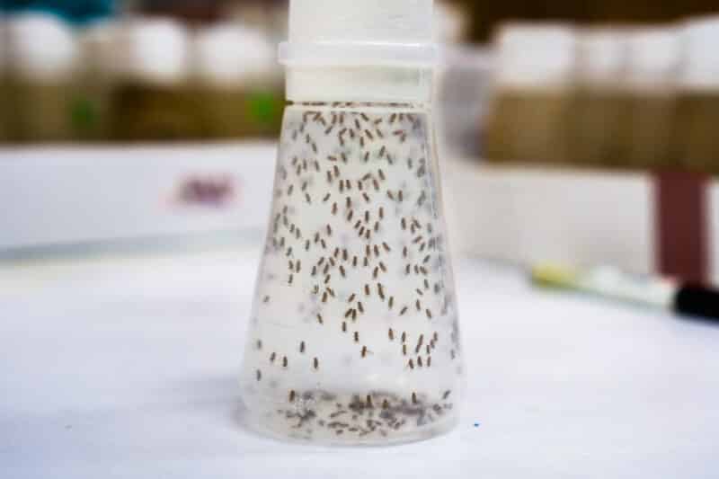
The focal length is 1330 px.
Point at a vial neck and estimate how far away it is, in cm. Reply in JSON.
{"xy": [360, 84], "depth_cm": 34.0}
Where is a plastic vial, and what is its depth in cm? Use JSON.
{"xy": [532, 93], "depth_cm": 59.7}
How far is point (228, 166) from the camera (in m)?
0.635
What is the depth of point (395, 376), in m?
0.347
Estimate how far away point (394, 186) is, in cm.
34.6
